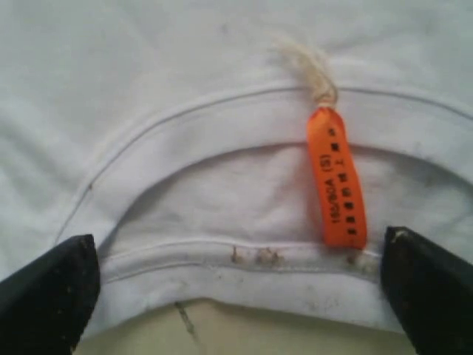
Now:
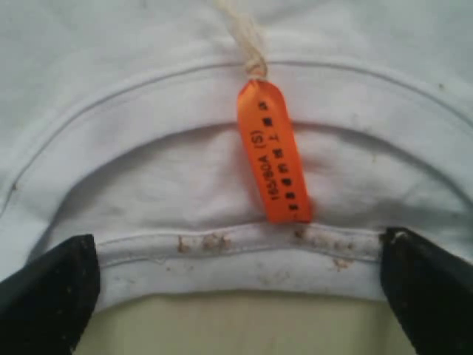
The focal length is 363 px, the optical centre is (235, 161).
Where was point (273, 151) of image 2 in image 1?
moved
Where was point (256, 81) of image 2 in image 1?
moved
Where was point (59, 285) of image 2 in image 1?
on the gripper
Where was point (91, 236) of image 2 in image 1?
on the gripper
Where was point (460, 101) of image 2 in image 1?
out of view
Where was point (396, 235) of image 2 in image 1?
on the gripper
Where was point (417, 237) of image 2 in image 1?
on the gripper
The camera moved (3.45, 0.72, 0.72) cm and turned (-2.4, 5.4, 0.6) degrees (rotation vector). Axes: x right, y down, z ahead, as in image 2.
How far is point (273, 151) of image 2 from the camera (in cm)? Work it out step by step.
Match in image 1: it moved, so can't triangulate
Estimated depth ~ 11.2 cm
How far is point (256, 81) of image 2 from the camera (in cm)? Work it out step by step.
Match in image 1: it moved, so can't triangulate
Estimated depth ~ 10.7 cm
